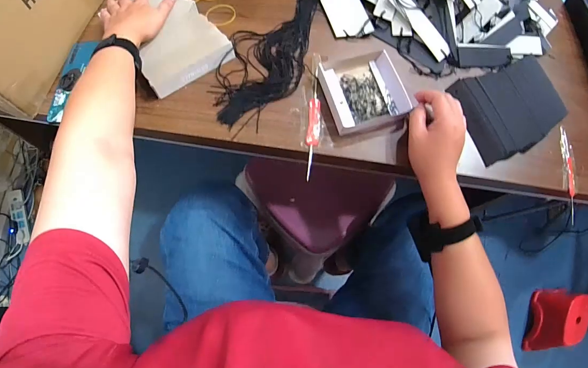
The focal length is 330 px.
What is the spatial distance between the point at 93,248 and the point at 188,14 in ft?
1.29

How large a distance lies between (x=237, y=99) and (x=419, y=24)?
308 millimetres

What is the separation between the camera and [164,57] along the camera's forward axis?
1.386 feet

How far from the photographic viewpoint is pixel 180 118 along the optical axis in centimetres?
42.7

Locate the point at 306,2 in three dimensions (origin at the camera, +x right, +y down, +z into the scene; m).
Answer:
(0.034, -0.290, 0.484)

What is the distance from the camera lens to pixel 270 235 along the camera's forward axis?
0.84 m

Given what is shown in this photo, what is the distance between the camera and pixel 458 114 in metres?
0.38

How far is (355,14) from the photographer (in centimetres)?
46.9

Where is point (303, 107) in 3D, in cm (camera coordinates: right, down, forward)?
(1.4, -10.2, 43.9)

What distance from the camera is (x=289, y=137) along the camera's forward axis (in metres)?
0.43

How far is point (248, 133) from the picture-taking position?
0.43 m

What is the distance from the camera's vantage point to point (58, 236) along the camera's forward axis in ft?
0.60

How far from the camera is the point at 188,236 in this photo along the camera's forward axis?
51.3cm

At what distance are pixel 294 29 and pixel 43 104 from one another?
433mm

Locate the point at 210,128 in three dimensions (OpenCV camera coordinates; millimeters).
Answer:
(-109, -73, 424)

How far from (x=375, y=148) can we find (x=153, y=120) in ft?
1.00
